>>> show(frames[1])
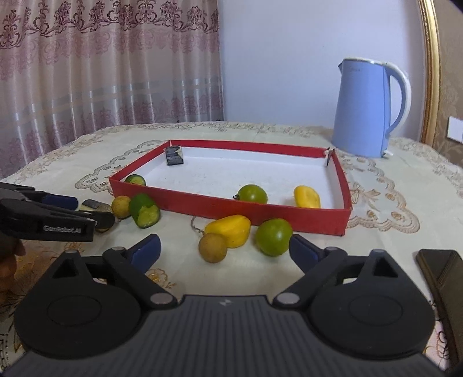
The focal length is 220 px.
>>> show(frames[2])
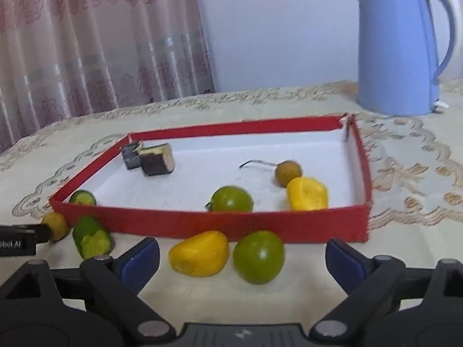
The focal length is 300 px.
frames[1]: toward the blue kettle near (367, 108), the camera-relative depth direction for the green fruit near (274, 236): farther
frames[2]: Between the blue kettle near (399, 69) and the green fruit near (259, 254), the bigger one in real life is the blue kettle.
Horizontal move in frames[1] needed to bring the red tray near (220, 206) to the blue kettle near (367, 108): right.
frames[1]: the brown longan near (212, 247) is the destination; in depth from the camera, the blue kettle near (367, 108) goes closer
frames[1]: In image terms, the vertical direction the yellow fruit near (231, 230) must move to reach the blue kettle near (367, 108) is up.
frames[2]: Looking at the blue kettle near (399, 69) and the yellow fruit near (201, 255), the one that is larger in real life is the blue kettle.
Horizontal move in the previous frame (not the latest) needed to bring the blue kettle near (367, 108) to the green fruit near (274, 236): left.
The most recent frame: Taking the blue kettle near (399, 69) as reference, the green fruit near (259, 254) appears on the left side in the photo.
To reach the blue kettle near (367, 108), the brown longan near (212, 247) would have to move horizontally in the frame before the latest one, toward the right.
